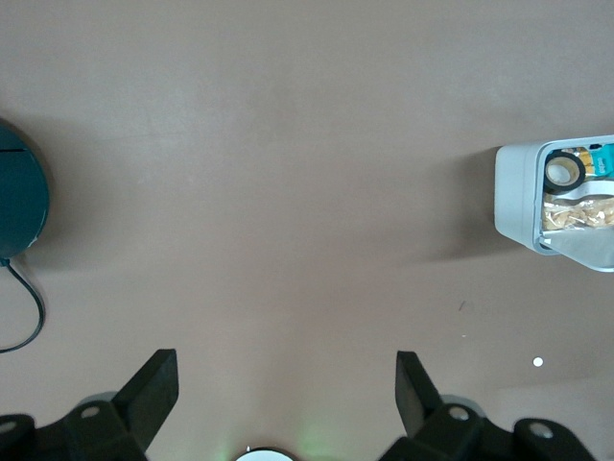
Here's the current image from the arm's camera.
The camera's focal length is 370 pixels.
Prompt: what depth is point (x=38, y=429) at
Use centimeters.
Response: 10.4 cm

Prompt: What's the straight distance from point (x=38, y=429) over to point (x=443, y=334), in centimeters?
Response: 64.1 cm

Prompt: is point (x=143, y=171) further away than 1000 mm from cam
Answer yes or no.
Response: No

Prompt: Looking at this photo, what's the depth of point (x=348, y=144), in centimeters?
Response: 57.2 cm

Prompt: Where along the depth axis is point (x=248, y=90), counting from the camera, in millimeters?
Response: 550 mm

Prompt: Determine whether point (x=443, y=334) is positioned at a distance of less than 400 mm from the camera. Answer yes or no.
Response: No

